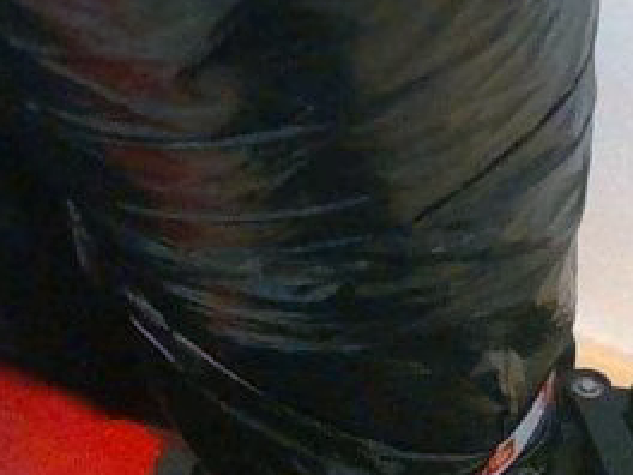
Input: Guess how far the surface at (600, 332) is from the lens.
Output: Estimated at 9 in.
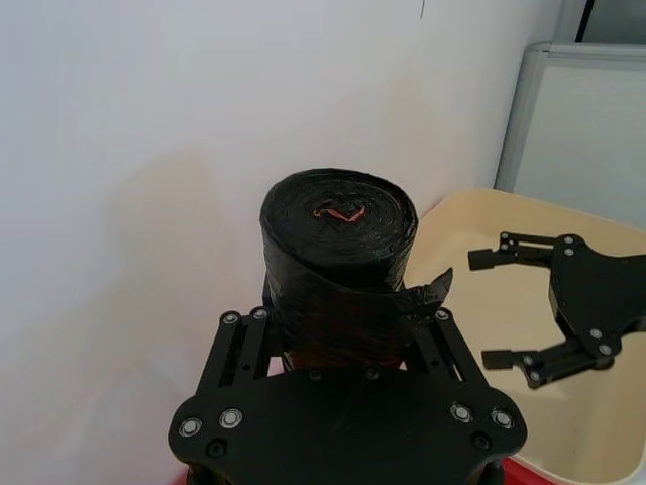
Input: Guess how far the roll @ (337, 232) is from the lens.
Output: Estimated at 5 in.
